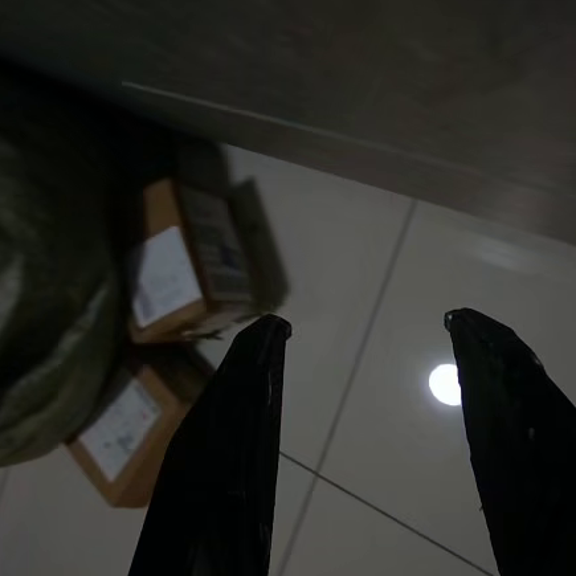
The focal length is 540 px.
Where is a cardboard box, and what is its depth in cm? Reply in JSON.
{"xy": [187, 270], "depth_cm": 65.4}
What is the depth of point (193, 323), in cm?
67.8
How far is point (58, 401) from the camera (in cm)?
68.9
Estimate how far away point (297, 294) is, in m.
0.790
